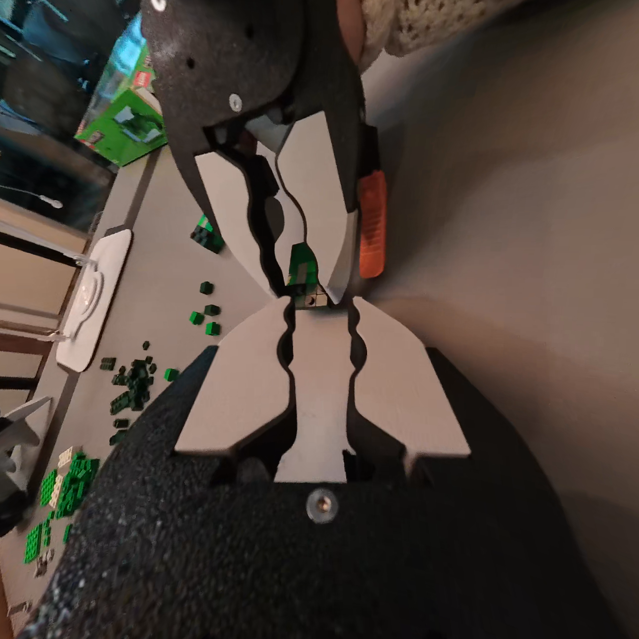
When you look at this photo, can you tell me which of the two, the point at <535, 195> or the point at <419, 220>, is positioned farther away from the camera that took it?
point at <419, 220>
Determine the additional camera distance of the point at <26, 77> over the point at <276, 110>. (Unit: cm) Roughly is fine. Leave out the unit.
220
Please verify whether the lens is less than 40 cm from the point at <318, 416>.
Yes.
